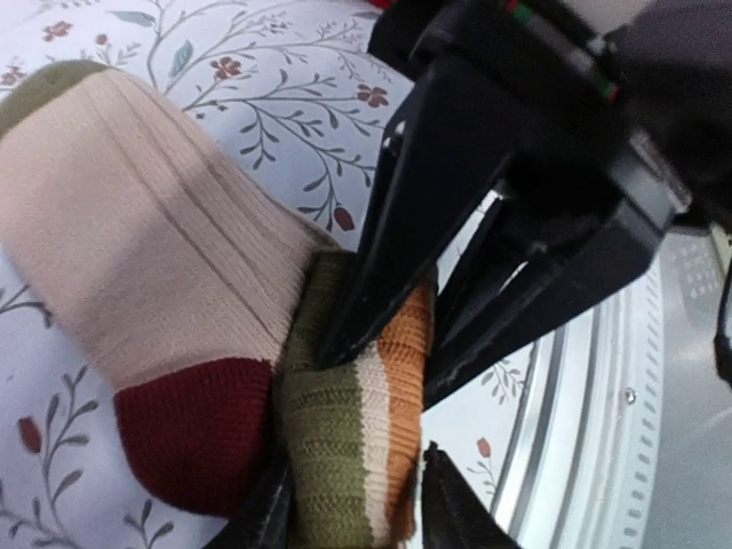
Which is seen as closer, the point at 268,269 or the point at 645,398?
the point at 268,269

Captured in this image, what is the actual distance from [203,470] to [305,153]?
0.122m

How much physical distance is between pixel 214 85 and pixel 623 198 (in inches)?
6.25

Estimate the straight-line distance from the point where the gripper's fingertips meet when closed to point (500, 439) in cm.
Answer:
7.3

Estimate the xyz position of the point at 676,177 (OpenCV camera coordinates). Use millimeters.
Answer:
(77, -23, 73)

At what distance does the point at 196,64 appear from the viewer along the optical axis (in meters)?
0.150

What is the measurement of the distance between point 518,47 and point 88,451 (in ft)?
0.479

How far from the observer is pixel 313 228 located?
0.139m

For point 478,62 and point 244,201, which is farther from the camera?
point 244,201

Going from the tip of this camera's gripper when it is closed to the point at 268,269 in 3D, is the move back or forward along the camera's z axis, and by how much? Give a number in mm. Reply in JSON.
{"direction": "forward", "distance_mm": 28}

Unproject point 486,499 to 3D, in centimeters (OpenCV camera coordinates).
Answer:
(4.8, 8.9, 12.7)

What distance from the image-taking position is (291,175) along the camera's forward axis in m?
0.147

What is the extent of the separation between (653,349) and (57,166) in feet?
1.079

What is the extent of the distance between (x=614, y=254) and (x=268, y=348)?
0.304 feet

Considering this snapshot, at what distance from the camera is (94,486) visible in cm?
8.1

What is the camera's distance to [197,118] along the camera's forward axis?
0.457 ft

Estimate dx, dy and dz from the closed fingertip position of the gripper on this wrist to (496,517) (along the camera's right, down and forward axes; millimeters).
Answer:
(52, 46, 32)

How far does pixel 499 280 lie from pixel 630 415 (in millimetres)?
163

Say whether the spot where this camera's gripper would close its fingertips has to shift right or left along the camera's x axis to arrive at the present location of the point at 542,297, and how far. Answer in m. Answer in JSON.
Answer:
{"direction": "right", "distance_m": 0.039}

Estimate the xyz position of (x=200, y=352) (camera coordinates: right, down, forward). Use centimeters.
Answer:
(-4.6, 2.4, 10.4)

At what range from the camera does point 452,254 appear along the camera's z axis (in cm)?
16.2

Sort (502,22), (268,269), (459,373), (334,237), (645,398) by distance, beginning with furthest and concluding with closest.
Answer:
1. (645,398)
2. (334,237)
3. (268,269)
4. (459,373)
5. (502,22)

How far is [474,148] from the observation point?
68mm

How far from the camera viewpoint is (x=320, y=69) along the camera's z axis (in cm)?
17.8

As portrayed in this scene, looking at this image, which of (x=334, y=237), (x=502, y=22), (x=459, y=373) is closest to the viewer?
(x=502, y=22)

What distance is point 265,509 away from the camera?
6.4 cm

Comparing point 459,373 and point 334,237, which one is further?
point 334,237
